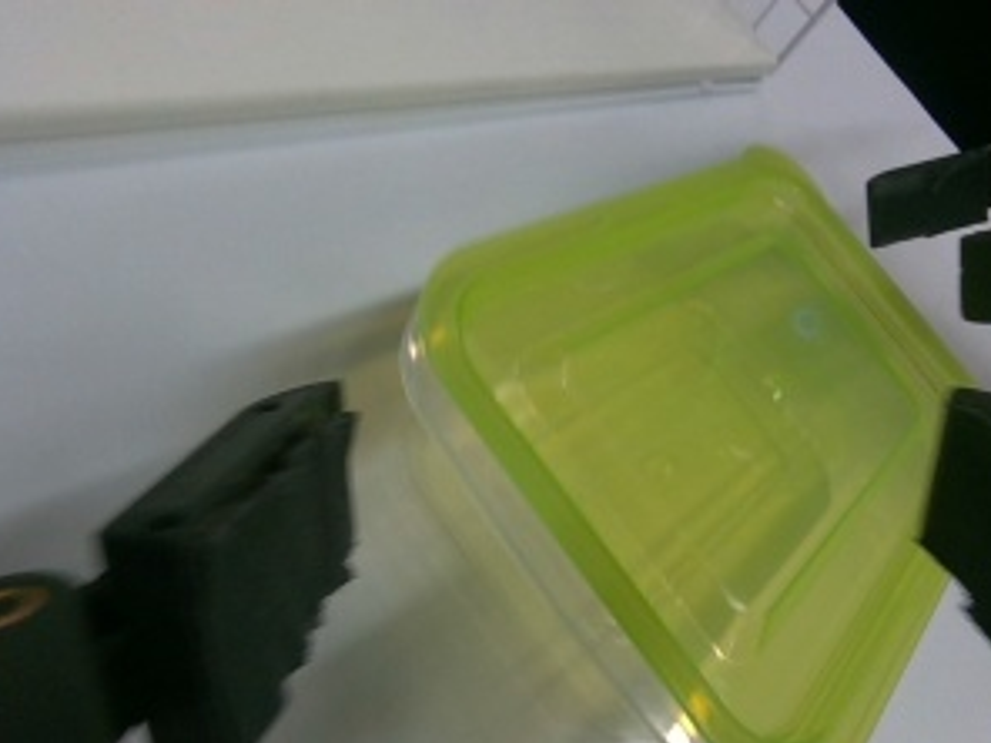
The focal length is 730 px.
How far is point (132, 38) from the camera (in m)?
0.162
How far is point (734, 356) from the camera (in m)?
0.236
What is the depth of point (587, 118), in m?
0.263
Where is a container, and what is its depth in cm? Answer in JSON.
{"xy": [677, 369], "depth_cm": 22.1}
